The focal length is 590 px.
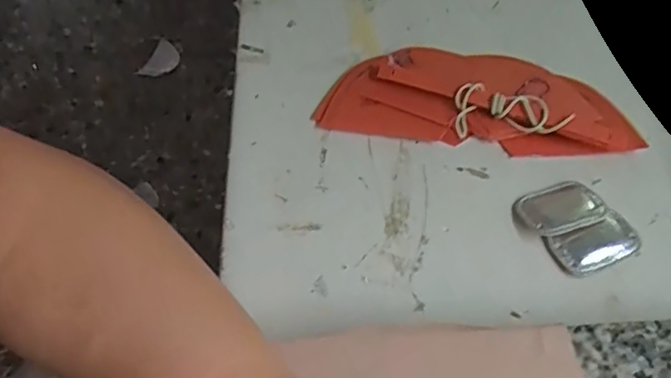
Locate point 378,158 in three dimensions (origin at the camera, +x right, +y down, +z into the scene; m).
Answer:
(0.027, -0.019, 0.366)

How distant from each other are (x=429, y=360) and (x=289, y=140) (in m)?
0.170

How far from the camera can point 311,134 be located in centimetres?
37.6

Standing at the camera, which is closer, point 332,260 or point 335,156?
point 332,260

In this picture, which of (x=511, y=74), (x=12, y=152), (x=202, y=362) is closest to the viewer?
(x=202, y=362)

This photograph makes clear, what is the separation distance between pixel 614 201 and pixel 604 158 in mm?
29

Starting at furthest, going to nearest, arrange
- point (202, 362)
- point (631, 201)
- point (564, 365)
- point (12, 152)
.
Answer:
point (631, 201) → point (564, 365) → point (12, 152) → point (202, 362)

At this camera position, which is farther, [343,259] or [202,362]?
[343,259]

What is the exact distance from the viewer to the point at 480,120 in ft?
1.236

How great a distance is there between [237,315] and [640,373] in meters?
0.186

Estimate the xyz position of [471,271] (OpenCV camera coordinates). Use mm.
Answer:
(74, 45, 322)

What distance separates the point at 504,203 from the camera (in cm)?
34.7

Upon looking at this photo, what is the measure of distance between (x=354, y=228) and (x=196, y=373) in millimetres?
161

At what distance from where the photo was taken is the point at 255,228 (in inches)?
13.07

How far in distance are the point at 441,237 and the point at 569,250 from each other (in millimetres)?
70

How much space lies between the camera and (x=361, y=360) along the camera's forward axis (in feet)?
0.810

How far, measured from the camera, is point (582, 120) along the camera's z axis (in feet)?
1.208

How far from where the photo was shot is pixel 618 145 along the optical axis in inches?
14.48

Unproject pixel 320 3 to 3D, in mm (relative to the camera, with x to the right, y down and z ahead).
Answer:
(-12, -142, 452)

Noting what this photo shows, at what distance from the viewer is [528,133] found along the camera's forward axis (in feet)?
1.216

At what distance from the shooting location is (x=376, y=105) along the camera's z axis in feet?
1.289

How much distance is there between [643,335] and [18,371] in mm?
964

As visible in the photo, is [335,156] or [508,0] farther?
[508,0]
